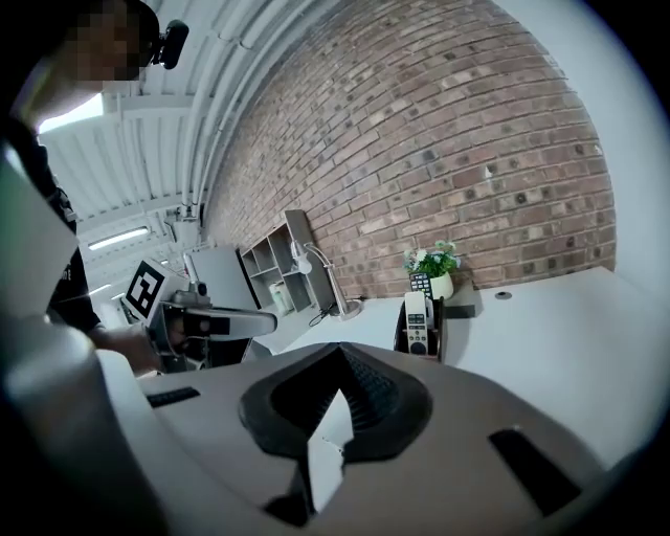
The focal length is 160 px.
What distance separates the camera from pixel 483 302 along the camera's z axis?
0.411m

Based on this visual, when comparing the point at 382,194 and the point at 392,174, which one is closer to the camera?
the point at 392,174

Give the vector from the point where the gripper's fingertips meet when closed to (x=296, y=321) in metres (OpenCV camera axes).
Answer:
(-0.236, 0.272, 0.782)

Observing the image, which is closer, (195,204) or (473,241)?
(473,241)

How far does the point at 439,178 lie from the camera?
459mm

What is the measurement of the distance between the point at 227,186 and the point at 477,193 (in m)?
2.222

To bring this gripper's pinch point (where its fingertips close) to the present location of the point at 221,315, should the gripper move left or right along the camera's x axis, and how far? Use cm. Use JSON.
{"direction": "left", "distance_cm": 12.3}

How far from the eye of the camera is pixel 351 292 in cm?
88.2

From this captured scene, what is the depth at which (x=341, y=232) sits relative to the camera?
0.791 metres

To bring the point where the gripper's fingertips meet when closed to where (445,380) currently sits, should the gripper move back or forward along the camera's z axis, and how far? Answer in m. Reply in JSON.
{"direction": "back", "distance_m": 0.058}

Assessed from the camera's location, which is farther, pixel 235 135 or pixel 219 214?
pixel 219 214

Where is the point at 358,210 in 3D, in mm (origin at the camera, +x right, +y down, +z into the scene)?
(94, -256, 696)

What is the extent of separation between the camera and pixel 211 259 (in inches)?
58.20

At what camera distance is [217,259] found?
152.6 cm

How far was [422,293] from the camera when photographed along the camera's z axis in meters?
0.305

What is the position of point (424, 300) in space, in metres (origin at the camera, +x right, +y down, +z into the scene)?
(0.180, 0.071, 0.301)

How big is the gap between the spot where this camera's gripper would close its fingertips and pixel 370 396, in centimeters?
4.8

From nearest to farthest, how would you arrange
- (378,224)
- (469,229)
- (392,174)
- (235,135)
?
(469,229), (392,174), (378,224), (235,135)

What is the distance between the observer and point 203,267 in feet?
4.571

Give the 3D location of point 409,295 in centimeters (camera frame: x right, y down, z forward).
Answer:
(15.5, 6.2, 32.2)

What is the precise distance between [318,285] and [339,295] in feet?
0.665

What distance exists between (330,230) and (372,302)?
428mm

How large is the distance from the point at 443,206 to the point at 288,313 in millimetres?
1083

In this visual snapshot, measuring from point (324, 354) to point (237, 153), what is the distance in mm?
1903

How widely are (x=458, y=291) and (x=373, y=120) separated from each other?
0.736 meters

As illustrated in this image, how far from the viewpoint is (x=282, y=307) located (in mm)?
1050

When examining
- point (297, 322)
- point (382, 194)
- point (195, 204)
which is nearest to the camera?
point (382, 194)
